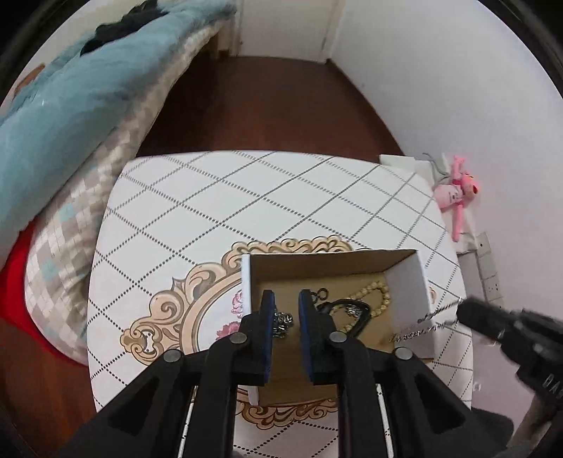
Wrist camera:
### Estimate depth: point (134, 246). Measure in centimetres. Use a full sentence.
In camera coordinates, point (134, 246) has a depth of 21.4 centimetres.

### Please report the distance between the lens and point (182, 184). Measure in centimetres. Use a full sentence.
The camera sees point (182, 184) at a depth of 25.8 centimetres.

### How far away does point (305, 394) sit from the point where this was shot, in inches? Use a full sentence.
Looking through the camera, point (305, 394) is about 5.4 inches away.

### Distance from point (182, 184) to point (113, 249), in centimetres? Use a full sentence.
In the real scene, point (113, 249) and point (182, 184) are separated by 12.6 centimetres, point to point.

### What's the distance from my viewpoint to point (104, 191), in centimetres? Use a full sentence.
Point (104, 191) lies at roughly 25.0 centimetres from the camera.

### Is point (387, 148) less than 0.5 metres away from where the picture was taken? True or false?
False.

